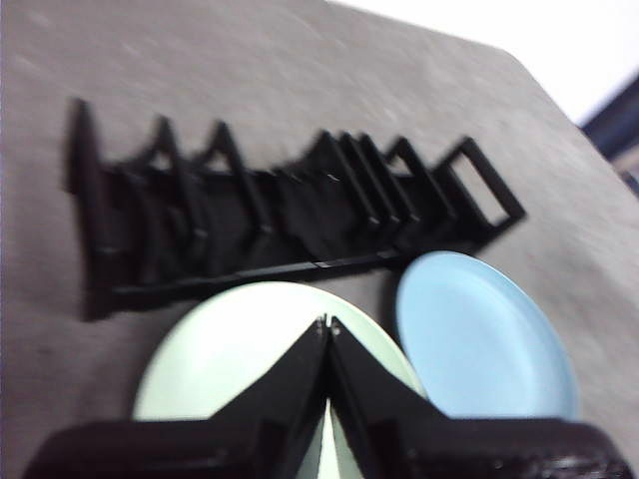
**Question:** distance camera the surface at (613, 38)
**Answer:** The surface at (613, 38) sits about 115.4 centimetres away.

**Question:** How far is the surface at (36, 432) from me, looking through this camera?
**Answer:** 24.3 centimetres from the camera.

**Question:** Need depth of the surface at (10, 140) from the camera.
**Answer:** Its depth is about 34.1 centimetres.

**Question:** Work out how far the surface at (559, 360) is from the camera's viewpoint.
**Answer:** The surface at (559, 360) sits about 46.6 centimetres away.

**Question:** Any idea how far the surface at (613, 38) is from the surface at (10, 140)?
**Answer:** Approximately 133.7 centimetres.

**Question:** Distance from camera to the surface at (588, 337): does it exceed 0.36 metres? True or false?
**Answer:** True

